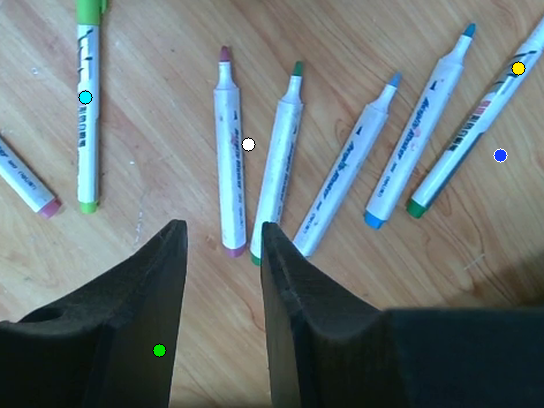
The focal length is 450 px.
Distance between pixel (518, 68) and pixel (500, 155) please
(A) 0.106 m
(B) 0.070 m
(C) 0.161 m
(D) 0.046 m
D
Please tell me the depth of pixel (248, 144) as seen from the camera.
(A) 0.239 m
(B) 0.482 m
A
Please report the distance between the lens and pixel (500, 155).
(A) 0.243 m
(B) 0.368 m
A
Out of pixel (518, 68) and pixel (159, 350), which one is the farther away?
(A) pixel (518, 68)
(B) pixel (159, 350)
A
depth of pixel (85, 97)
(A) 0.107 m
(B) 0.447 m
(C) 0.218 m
C
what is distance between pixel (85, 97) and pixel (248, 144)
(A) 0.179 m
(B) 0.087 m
B
